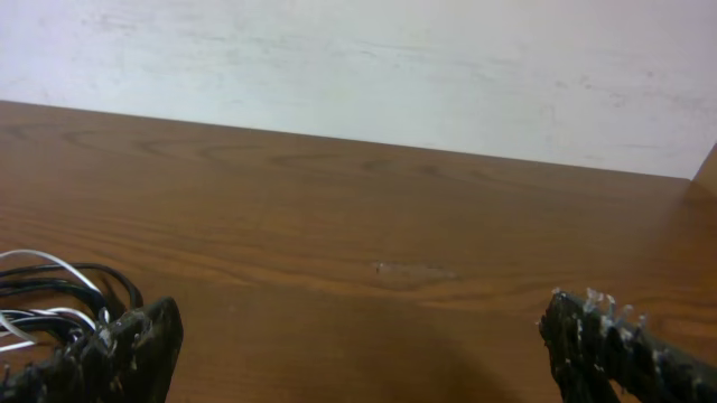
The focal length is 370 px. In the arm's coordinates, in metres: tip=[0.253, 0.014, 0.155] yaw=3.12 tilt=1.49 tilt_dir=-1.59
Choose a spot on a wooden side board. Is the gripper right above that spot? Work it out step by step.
Wooden side board: at (360, 262)
Where the gripper would land: below the picture
Offset right in the picture ≈ 0.014 m
Offset up in the picture ≈ 0.218 m
Picture right, in the arm's axes = (cos(yaw), sin(yaw)) = (cos(3.12), sin(3.12)) = (-1.000, 0.022)
Picture up, in the arm's axes = (-sin(yaw), cos(yaw)) = (-0.022, -1.000)
Move = offset right × picture right + offset up × picture up = 0.014 × (-1.000, 0.022) + 0.218 × (-0.022, -1.000) = (-0.019, -0.218) m
Goal = tip + move = (0.253, 0.014) + (-0.019, -0.218) = (0.234, -0.204) m
Length of the move = √((-0.019)² + (-0.218)²) = 0.219 m
Lined up (within 0.02 m)? 0.219 ≥ 0.02, so no
